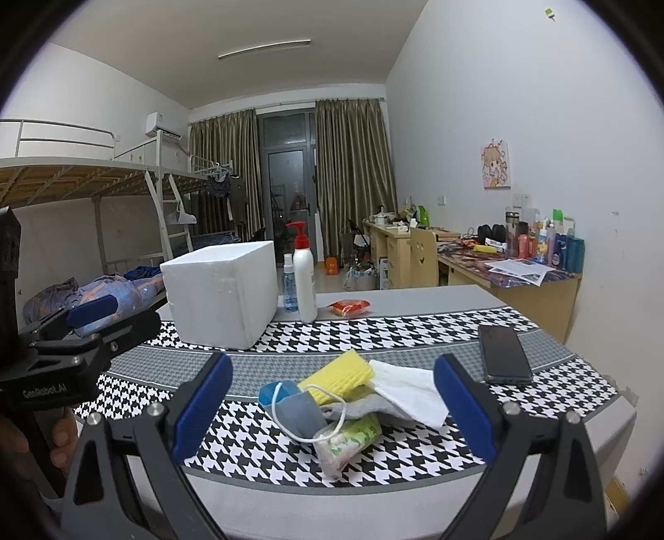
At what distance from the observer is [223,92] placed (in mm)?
2944

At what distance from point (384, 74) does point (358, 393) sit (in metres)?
4.285

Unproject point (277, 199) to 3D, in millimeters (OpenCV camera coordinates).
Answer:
(-877, -1353, 3874)

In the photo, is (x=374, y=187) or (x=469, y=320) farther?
(x=374, y=187)

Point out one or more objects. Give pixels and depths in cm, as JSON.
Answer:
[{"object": "box", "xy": [222, 297], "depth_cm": 37.9}, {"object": "white cloth", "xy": [409, 391], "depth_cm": 24.5}, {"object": "grey cloth", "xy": [361, 409], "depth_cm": 20.5}, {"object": "sponge", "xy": [338, 376], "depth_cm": 25.2}, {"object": "phone", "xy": [502, 354], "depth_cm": 30.8}, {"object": "green tissue pack", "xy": [351, 438], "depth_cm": 18.5}]

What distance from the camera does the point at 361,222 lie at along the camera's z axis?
378.9 cm

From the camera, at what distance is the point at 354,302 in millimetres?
522

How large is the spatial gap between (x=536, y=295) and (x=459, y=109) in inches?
63.07

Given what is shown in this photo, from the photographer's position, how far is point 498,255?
1018 millimetres

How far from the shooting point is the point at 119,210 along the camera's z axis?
2.054 m

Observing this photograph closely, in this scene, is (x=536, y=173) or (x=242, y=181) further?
(x=242, y=181)

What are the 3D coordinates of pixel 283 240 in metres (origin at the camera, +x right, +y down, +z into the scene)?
(-0.788, -0.697, 4.062)

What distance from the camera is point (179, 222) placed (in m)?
1.887

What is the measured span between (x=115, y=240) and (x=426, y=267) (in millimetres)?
3001

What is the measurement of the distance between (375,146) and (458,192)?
220.7cm

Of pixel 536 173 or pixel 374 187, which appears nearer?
pixel 536 173

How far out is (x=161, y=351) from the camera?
396 mm

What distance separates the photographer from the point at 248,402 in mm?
284
